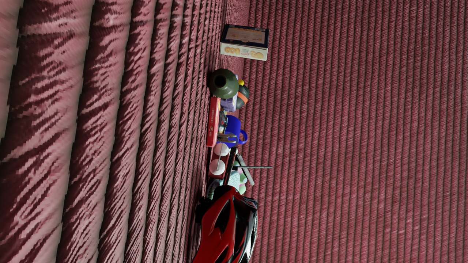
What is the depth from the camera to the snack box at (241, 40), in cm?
103.8
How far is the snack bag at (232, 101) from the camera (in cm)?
111.2
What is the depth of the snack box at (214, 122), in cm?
92.5
